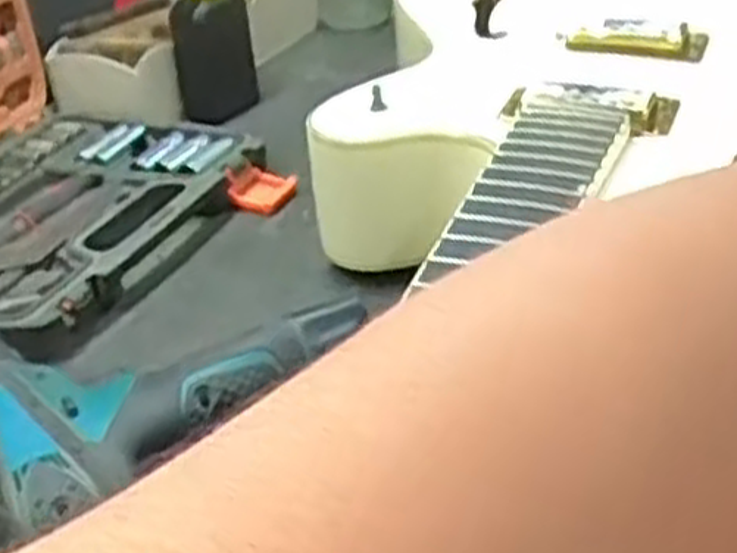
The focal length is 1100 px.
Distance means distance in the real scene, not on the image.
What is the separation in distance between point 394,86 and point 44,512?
0.30 meters

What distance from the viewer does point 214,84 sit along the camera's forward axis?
86.7cm

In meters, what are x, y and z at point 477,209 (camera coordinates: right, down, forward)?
(0.049, -0.030, 0.494)

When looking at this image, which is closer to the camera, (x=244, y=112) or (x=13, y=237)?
(x=13, y=237)

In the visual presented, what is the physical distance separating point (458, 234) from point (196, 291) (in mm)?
250

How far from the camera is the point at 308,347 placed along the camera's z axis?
20.64 inches

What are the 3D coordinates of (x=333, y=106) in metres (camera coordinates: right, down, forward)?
(-0.020, -0.095, 0.613)

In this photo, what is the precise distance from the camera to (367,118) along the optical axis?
60.8 cm

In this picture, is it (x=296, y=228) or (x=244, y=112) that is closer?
(x=296, y=228)

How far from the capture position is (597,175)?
51.7 centimetres

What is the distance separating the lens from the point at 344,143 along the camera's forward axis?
23.52 inches

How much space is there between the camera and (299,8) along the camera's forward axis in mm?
999

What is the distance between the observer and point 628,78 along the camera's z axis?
0.66 m

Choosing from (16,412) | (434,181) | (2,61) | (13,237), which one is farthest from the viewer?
(2,61)

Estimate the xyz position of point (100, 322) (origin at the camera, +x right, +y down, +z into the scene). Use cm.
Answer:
(-15.0, 2.6, 63.5)

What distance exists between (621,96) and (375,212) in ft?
0.50

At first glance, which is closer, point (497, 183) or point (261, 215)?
point (497, 183)

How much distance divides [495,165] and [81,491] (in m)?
0.23

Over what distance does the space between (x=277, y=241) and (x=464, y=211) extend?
22.9 cm

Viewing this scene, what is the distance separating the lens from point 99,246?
0.65 metres

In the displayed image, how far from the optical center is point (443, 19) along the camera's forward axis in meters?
0.73

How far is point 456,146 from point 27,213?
0.30m

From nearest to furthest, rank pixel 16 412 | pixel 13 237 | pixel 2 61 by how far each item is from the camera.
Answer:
pixel 16 412 → pixel 13 237 → pixel 2 61
